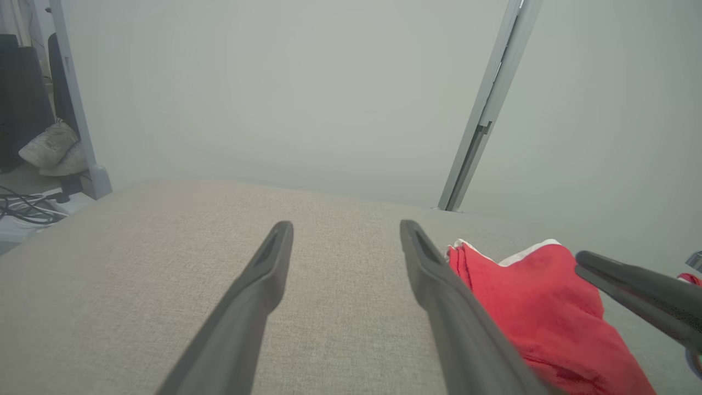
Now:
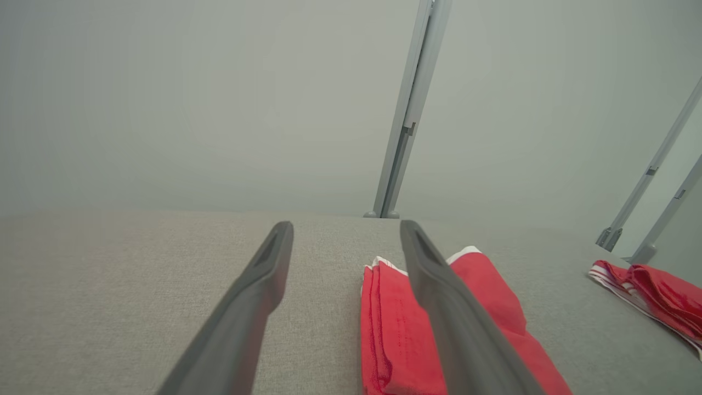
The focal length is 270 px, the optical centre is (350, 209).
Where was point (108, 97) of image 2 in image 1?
[221, 90]
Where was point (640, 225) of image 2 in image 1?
out of view
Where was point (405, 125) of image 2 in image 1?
[480, 123]
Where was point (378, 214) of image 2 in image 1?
[443, 210]
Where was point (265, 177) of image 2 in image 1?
[342, 167]
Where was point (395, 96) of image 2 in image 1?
[473, 94]
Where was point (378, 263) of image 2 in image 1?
[461, 244]
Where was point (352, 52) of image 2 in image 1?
[436, 52]
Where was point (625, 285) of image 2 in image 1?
out of view
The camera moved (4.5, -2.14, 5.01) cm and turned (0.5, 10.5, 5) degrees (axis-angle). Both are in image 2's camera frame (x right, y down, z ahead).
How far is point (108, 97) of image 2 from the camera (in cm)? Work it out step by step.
Match in image 1: (221, 90)
Lens distortion: too large to triangulate
Depth by eye ≈ 52.6 cm
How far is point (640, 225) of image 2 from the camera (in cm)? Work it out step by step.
Match in image 1: out of view, so can't triangulate
Depth by eye ≈ 101.7 cm
